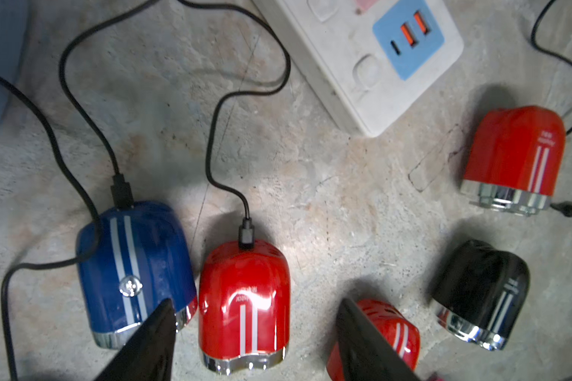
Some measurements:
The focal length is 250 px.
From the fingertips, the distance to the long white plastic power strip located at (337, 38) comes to 12.6 centimetres.
